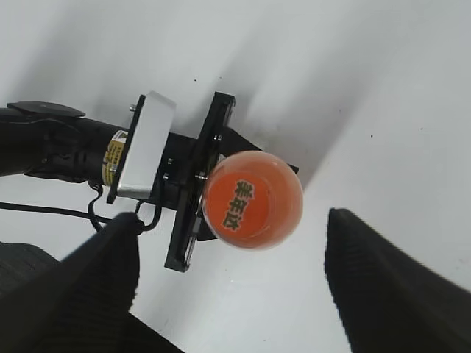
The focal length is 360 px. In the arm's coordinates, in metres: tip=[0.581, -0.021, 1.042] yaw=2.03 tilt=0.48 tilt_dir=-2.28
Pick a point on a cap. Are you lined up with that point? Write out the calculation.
Cap: pixel (246, 200)
Where the gripper would land: (247, 224)
Offset right in the image ~ 0.000 m
Offset up in the image ~ 0.010 m
Image right, in the arm's axes = (cos(yaw), sin(yaw)) = (cos(2.03), sin(2.03)) = (-0.443, 0.896)
Image up, in the arm's axes = (-sin(yaw), cos(yaw)) = (-0.896, -0.443)
Move = offset right * image right + offset up * image up = 0.000 * (-0.443, 0.896) + 0.010 * (-0.896, -0.443) = (-0.009, -0.004) m
New position = tip + move = (0.581, -0.021) + (-0.009, -0.004) = (0.572, -0.025) m
Length of the move = sqrt((-0.009)**2 + (-0.004)**2) = 0.010 m
Lined up (within 0.02 m)? 0.010 < 0.02, so yes
